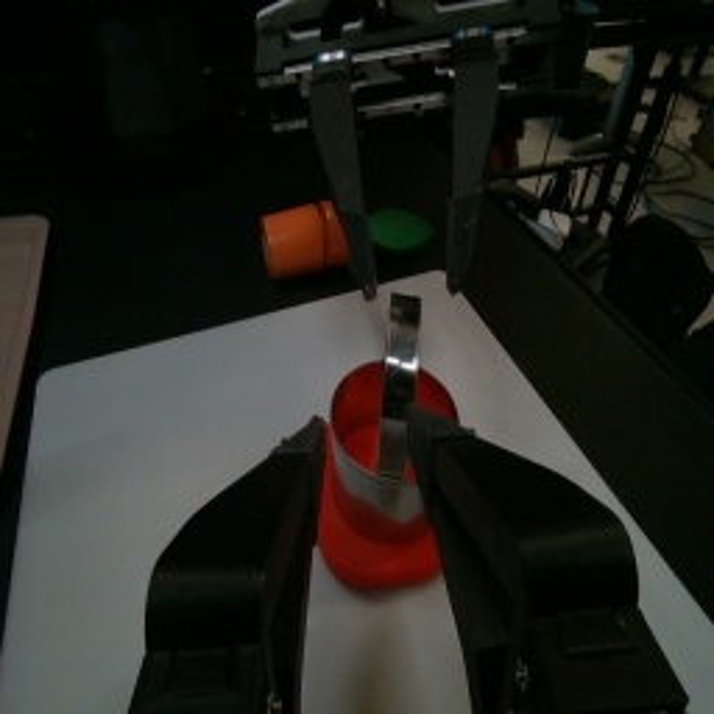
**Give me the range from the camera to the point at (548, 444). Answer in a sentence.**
It's roughly 240 millimeters from the lens.

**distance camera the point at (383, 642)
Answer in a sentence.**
It's roughly 177 millimeters from the lens.

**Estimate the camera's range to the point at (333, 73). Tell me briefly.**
Roughly 198 millimeters.

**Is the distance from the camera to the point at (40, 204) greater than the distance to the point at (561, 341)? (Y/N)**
Y

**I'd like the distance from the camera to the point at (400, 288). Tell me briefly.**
317 millimeters from the camera.

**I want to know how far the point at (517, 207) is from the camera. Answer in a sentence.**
Its depth is about 678 millimeters.

